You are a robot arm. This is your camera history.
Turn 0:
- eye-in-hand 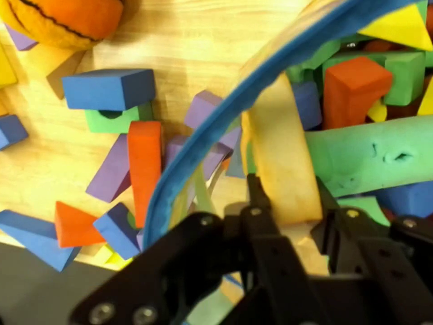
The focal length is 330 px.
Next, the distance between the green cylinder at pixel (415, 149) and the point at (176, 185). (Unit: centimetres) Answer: 12.5 centimeters
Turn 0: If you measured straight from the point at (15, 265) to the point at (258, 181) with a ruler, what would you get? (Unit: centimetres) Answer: 250.8 centimeters
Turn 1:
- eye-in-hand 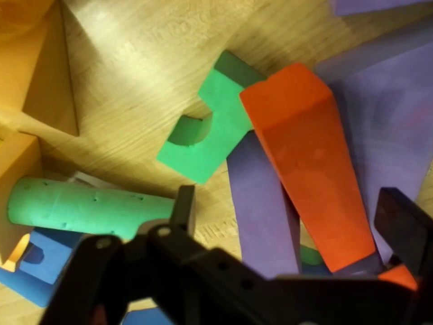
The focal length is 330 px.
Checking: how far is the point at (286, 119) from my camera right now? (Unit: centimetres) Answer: 14.4 centimeters
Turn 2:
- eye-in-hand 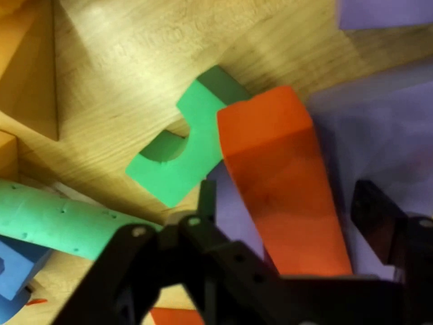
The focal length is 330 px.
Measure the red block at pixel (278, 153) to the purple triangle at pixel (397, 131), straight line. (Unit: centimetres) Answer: 5.4 centimeters
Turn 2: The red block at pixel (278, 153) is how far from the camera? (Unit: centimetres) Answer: 12.6 centimeters
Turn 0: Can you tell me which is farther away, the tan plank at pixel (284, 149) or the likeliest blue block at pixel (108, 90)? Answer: the likeliest blue block
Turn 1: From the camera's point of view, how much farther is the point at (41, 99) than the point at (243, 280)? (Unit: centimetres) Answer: 12.5 centimeters
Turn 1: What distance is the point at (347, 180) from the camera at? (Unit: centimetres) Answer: 17.7 centimeters
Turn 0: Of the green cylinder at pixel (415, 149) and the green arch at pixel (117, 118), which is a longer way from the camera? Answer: the green arch
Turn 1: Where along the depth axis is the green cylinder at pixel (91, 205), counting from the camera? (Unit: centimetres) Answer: 25.2 centimeters
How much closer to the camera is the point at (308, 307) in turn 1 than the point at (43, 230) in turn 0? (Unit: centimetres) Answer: 46.5 centimeters
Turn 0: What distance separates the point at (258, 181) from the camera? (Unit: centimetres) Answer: 15.6 centimeters
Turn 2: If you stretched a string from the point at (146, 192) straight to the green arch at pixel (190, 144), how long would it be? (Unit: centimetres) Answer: 9.2 centimeters
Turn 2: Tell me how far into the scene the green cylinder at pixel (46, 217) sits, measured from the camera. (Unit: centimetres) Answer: 22.7 centimeters
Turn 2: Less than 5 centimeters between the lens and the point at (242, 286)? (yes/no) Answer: no
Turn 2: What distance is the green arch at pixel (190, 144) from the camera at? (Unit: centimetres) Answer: 16.9 centimeters
